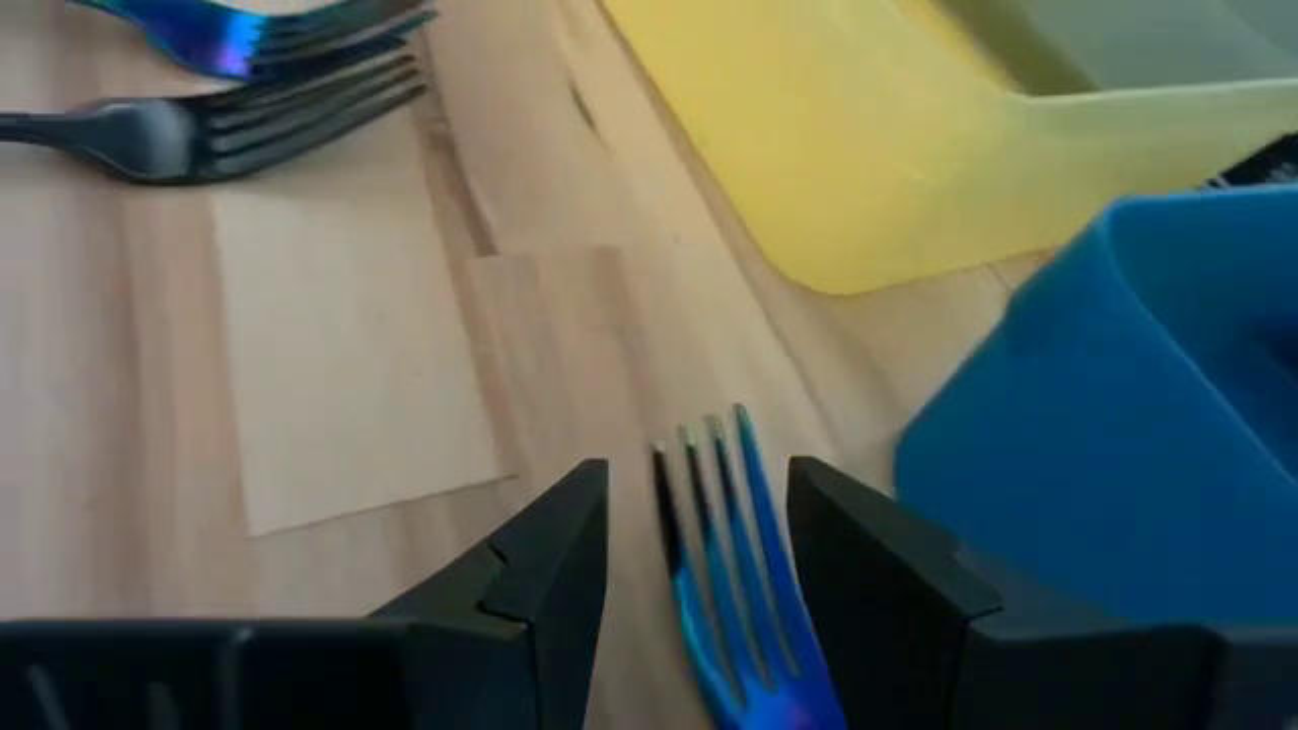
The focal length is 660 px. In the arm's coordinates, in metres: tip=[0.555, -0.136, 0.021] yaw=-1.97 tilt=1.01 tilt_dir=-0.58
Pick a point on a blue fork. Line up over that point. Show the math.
Blue fork: at (712, 546)
Going straight down, the gripper lands at: (673, 521)
Error right in the picture ~ 0.007 m
Error up in the picture ~ -0.004 m
Picture right, in the arm's axes = (cos(yaw), sin(yaw)) = (cos(-1.97), sin(-1.97)) = (-0.389, -0.921)
Picture up, in the arm's axes = (-sin(yaw), cos(yaw)) = (0.921, -0.389)
Move = error right * picture right + error up * picture up = 0.007 * (-0.389, -0.921) + (-0.004) * (0.921, -0.389) = (-0.006, -0.005) m
Goal = tip + move = (0.555, -0.136) + (-0.006, -0.005) = (0.549, -0.141) m
Length of the move = sqrt((-0.006)**2 + (-0.005)**2) = 0.008 m
Lined up to begin with (within 0.02 m)? 0.008 < 0.02, so yes
